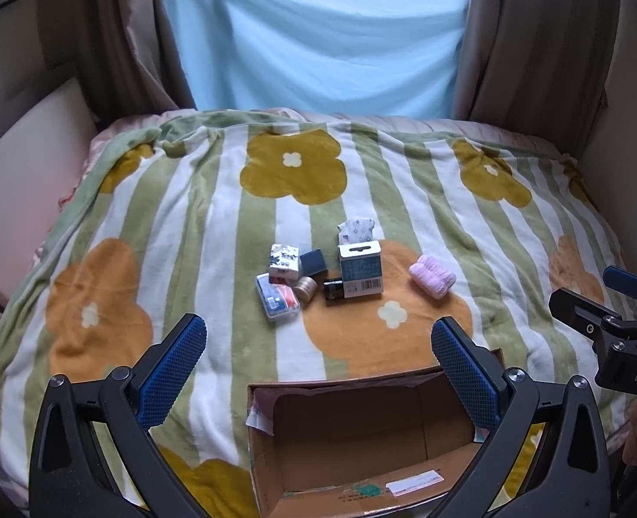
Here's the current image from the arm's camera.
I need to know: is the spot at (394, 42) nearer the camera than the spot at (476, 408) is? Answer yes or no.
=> no
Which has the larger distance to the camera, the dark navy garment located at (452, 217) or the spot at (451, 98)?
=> I don't see a dark navy garment.
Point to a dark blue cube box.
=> (314, 262)
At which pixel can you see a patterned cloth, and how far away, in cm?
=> (356, 230), 47.7 cm
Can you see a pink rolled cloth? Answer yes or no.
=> yes
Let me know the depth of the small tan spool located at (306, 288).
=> 44.7 cm
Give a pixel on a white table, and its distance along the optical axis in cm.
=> I don't see the white table anywhere in the frame.
